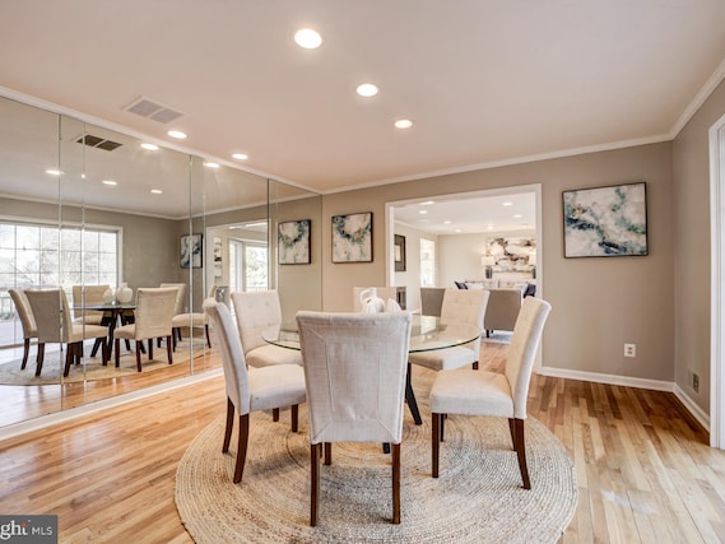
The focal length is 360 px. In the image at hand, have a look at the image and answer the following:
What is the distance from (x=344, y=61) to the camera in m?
2.11

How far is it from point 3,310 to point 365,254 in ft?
11.7

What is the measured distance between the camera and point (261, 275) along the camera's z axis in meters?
4.81

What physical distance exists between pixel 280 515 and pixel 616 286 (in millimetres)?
3484

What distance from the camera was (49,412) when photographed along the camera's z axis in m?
2.80

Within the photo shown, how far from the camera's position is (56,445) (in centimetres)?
240

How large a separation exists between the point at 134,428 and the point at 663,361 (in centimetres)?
445

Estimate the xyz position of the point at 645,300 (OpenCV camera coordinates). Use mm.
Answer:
(2669, 264, 3281)

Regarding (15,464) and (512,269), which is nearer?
(15,464)

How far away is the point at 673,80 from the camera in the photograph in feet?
7.45

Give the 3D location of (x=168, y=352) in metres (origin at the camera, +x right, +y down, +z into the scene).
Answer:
(-2.03, 0.85, 3.88)

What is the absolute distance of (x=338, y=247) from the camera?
17.2ft

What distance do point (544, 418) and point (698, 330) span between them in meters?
1.33

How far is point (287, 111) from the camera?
2.78 meters

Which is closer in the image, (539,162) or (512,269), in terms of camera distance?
(539,162)

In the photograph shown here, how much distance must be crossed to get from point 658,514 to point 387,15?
2641 mm

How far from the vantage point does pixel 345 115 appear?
2.84 meters

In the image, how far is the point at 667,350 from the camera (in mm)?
3185

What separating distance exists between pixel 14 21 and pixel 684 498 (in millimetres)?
4011

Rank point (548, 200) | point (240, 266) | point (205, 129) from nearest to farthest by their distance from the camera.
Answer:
point (205, 129)
point (548, 200)
point (240, 266)

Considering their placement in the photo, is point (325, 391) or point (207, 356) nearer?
point (325, 391)

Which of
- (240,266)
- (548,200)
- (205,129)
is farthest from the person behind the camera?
(240,266)

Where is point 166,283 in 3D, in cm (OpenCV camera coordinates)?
(-202, 12, 381)
